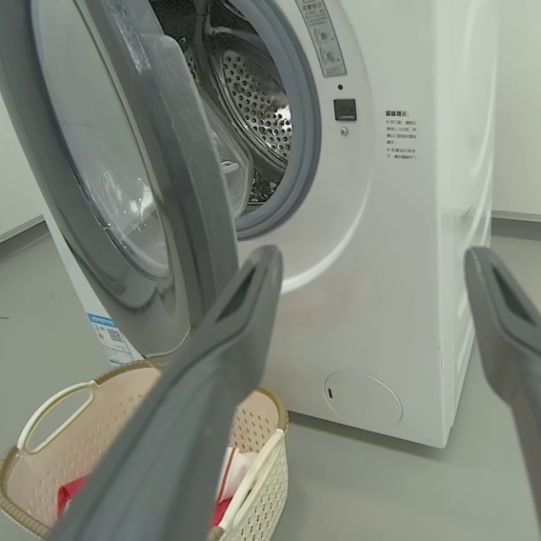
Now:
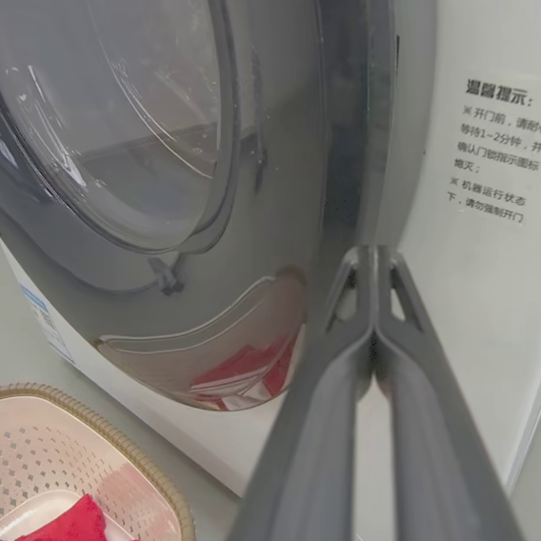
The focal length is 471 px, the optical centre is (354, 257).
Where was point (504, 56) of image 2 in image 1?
[392, 111]
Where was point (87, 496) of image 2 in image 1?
hidden
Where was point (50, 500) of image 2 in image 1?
hidden
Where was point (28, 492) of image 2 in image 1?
hidden
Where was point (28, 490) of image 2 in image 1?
hidden
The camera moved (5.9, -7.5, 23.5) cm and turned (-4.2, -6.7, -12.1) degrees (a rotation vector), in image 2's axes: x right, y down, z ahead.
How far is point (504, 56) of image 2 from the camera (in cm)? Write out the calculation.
Match in image 1: (392, 111)
Lens distortion: small
Without the rotation = (392, 111) rotated by (4.2, 6.7, 12.1) degrees = (485, 87)
Disparity in y = 87 - 56 = 31 px
Pixels from centre = 87 - 257 = -170 px
Depth = (focal length * move down - pixels from centre * move ahead) / disparity = (471 * (-7.5) - (-170) * 23.5) / 31 = (-3532.5 - (-3995)) / 31 = 462.5 / 31 = 14.9 cm
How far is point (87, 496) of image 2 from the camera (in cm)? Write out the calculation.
Match in image 1: hidden, so can't triangulate
Depth by eye ~ 43.5 cm
